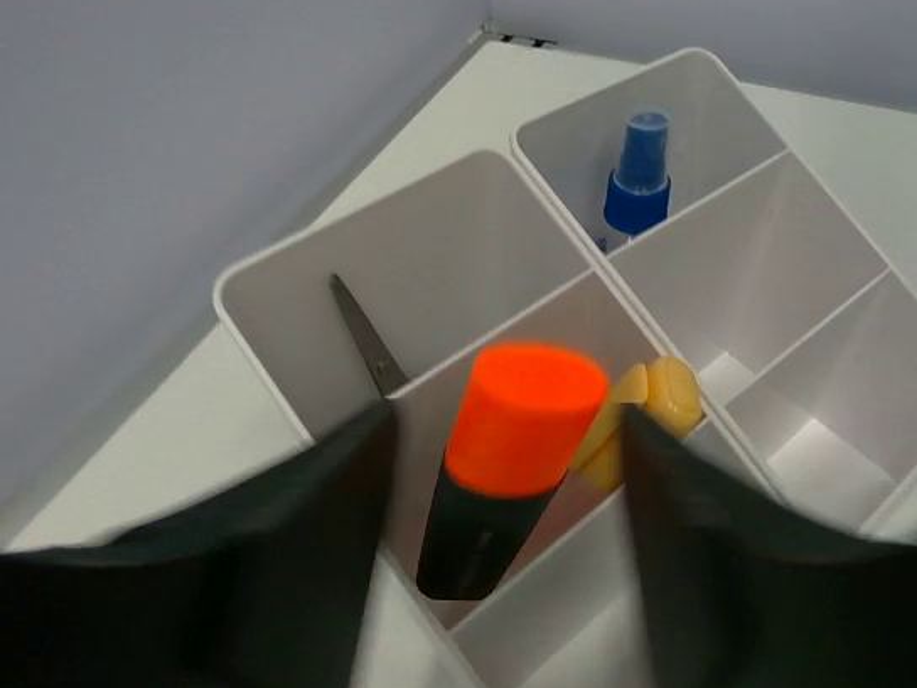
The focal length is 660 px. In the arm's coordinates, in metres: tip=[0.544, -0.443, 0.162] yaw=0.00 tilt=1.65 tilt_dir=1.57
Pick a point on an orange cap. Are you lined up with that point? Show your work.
Orange cap: at (520, 417)
Going straight down, the gripper lands at: (508, 415)
Error right in the image ~ 0.004 m
Error up in the image ~ -0.021 m
Image right, in the arm's axes = (cos(yaw), sin(yaw)) = (cos(0.00), sin(0.00)) = (1.000, 0.000)
Image up, in the arm's axes = (-sin(yaw), cos(yaw)) = (0.000, 1.000)
Move = error right * image right + error up * image up = 0.004 * (1.000, 0.000) + (-0.021) * (0.000, 1.000) = (0.004, -0.021) m
New position = tip + move = (0.544, -0.443) + (0.004, -0.021) = (0.548, -0.464) m
Distance to move = sqrt(0.004**2 + (-0.021)**2) = 0.021 m
Lined up (within 0.02 m)? 0.021 >= 0.02, so no
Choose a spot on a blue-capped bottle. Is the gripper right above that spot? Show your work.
Blue-capped bottle: at (638, 179)
Going straight down, the gripper lands at: (508, 415)
Error right in the image ~ 0.040 m
Error up in the image ~ 0.101 m
Image right, in the arm's axes = (cos(yaw), sin(yaw)) = (cos(0.00), sin(0.00)) = (1.000, 0.000)
Image up, in the arm's axes = (-sin(yaw), cos(yaw)) = (0.000, 1.000)
Move = error right * image right + error up * image up = 0.040 * (1.000, 0.000) + 0.101 * (0.000, 1.000) = (0.040, 0.101) m
New position = tip + move = (0.544, -0.443) + (0.040, 0.101) = (0.584, -0.342) m
Distance to move = sqrt(0.040**2 + 0.101**2) = 0.109 m
Lined up (within 0.02 m)? 0.109 >= 0.02, so no
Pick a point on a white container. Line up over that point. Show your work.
White container: at (398, 235)
Going straight down, the gripper lands at: (508, 415)
Error right in the image ~ -0.036 m
Error up in the image ~ 0.070 m
Image right, in the arm's axes = (cos(yaw), sin(yaw)) = (cos(0.00), sin(0.00)) = (1.000, 0.000)
Image up, in the arm's axes = (-sin(yaw), cos(yaw)) = (0.000, 1.000)
Move = error right * image right + error up * image up = -0.036 * (1.000, 0.000) + 0.070 * (0.000, 1.000) = (-0.036, 0.070) m
New position = tip + move = (0.544, -0.443) + (-0.036, 0.070) = (0.508, -0.373) m
Distance to move = sqrt((-0.036)**2 + 0.070**2) = 0.079 m
Lined up before the move (within 0.02 m)? 0.079 >= 0.02, so no
